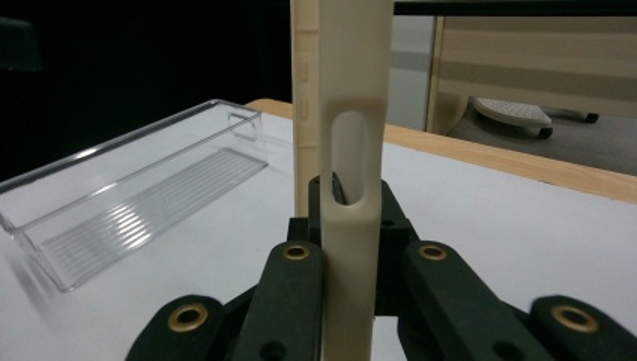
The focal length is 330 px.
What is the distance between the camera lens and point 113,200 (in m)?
0.303

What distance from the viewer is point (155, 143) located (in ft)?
1.740

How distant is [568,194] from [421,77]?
1217mm

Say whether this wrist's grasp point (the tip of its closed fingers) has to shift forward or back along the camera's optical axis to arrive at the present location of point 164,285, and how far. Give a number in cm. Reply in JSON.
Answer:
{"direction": "forward", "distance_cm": 16.4}

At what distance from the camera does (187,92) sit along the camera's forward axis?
46.73 inches

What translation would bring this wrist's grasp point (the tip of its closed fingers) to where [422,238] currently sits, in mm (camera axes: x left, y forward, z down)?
(-87, 185, 46)

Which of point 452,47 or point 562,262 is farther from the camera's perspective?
point 452,47

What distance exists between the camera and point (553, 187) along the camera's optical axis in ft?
1.119

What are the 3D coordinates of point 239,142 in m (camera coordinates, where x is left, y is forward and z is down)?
(0.093, 0.388, -0.045)

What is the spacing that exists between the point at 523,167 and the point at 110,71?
1.090 meters

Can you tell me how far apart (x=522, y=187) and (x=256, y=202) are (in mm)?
287

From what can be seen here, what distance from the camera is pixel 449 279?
6.3 cm

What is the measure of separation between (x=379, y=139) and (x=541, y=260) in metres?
0.274

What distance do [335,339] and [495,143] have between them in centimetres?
185.1

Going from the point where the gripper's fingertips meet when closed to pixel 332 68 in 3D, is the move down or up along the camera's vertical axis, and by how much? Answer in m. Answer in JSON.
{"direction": "up", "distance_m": 0.026}

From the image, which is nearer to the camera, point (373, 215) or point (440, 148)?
point (373, 215)

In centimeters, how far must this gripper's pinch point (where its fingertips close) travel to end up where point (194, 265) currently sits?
22.7

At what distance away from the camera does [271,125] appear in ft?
1.760

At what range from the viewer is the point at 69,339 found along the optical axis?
24.1 cm

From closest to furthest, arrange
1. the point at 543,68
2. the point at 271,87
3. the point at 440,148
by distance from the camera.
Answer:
the point at 440,148, the point at 543,68, the point at 271,87

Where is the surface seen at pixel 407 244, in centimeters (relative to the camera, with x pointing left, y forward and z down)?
(-2.1, 7.7, 1.5)

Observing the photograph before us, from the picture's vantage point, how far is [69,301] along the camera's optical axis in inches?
10.70

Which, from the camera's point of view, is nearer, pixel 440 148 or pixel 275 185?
pixel 275 185

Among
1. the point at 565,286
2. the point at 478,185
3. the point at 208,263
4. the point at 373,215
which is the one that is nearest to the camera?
the point at 373,215

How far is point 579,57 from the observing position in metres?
1.102

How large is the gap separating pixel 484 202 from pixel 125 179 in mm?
350

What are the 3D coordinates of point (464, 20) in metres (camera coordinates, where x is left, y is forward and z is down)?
(-0.567, 1.249, -0.616)
